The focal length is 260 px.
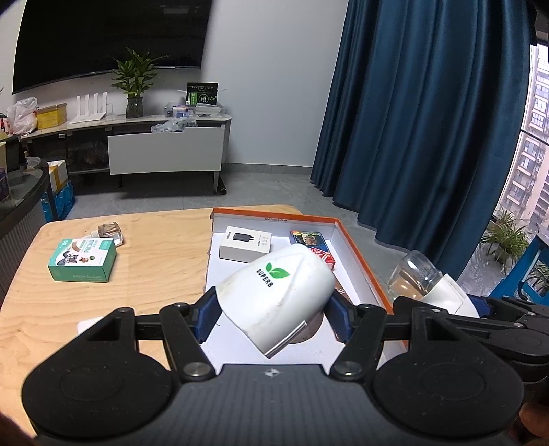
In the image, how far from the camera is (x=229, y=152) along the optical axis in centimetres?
175.1

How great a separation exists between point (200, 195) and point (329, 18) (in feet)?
5.036

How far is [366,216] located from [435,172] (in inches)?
19.92

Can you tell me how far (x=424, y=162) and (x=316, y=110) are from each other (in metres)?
0.981

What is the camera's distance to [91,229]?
1.307 feet

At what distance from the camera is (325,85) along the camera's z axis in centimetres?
159.0

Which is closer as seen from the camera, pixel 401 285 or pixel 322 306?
pixel 322 306

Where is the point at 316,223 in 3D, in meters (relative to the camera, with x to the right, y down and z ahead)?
(0.079, -0.021, 0.466)

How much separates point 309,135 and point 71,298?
1842mm

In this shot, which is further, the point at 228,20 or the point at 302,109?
the point at 302,109

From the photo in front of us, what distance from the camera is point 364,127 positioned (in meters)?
1.323

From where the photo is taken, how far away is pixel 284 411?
4.5 centimetres

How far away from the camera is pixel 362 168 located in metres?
1.446

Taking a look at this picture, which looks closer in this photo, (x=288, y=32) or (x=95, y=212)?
(x=95, y=212)

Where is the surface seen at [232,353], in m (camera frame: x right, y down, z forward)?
(-0.045, 0.131, 0.258)

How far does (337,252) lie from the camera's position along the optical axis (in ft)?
1.482

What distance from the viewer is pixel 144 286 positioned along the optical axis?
0.318 metres

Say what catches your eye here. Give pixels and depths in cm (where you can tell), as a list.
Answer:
- wooden table (148, 261): 36.1 cm
- orange-rimmed white tray (357, 254): 38.8 cm
- white charger box (245, 245): 38.6 cm
- red card box (311, 242)
- TV cabinet (165, 151): 115.4 cm
- clear cube (111, 232)
